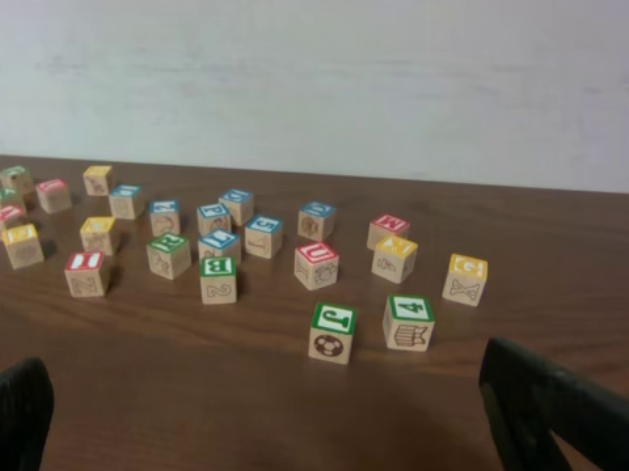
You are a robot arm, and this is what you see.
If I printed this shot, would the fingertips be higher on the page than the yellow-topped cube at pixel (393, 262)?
No.
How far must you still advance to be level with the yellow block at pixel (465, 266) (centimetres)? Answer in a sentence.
Only counting the approach direction, the yellow block at pixel (465, 266) is forward of the fingertip plane by 25.4 cm.
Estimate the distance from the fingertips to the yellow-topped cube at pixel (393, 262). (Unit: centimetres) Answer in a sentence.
The gap from the gripper tips to the yellow-topped cube at pixel (393, 262) is around 32.3 cm.
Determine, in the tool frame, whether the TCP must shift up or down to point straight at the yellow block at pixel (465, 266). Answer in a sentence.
For pointing at the yellow block at pixel (465, 266), the required vertical shift in the end effector's frame is down.
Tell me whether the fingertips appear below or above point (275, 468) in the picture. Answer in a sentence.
The fingertips appear above point (275, 468) in the picture.
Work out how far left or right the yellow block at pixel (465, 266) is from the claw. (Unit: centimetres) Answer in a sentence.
To be in line with the yellow block at pixel (465, 266), the fingertips should slide 18.3 cm to the right.
